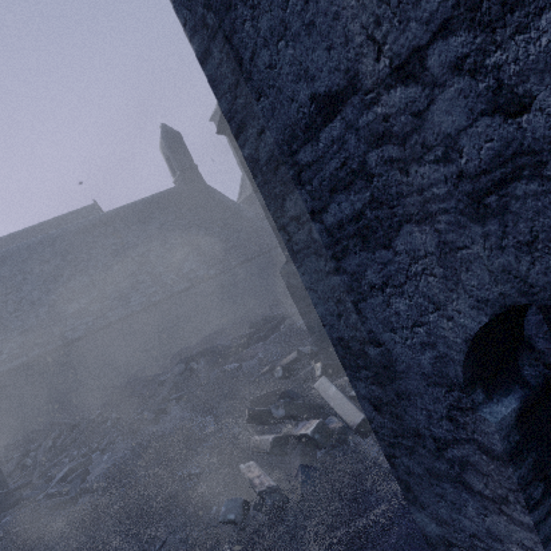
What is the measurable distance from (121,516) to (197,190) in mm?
23020

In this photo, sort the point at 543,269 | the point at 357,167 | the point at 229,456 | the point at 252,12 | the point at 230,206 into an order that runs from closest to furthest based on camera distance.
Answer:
the point at 543,269, the point at 357,167, the point at 252,12, the point at 229,456, the point at 230,206

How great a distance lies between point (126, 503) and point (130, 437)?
4.19 m

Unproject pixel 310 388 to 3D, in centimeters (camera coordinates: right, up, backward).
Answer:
(58, -200, -762)

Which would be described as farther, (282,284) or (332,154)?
(282,284)

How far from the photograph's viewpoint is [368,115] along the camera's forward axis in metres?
2.15

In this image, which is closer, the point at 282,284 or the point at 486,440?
the point at 486,440

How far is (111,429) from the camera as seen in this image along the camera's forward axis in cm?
1093

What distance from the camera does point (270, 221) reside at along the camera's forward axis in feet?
23.1

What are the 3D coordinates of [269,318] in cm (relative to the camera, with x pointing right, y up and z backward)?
(-28, -151, -1477)

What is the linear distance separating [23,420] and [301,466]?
16189mm

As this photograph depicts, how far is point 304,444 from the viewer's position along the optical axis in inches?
203

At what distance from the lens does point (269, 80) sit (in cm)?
265

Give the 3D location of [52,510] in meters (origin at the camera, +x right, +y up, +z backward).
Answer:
(-4.01, -4.22, -7.24)

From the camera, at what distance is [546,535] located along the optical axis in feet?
7.97

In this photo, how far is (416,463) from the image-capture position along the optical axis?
3060 mm

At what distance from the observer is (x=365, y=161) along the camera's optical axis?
7.50 feet

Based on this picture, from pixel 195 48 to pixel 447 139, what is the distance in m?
2.17

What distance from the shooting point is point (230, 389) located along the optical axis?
8822 mm

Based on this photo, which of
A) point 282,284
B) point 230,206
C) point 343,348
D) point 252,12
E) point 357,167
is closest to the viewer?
point 357,167

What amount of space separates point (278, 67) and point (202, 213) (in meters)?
22.7

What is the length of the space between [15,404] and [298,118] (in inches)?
723

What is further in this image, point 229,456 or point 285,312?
point 285,312
